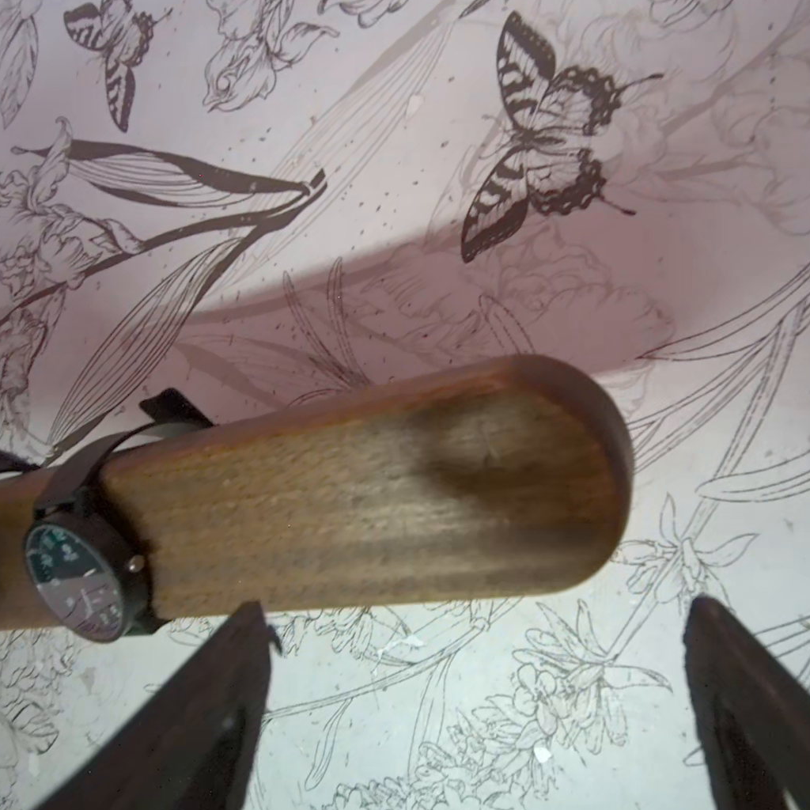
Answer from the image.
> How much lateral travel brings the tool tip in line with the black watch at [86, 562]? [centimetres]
11.1 centimetres to the left
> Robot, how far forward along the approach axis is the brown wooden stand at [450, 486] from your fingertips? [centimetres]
2.8 centimetres
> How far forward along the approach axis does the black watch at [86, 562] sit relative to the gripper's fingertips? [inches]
1.7 inches
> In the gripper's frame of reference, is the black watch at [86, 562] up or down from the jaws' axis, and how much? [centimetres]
3.4 centimetres down
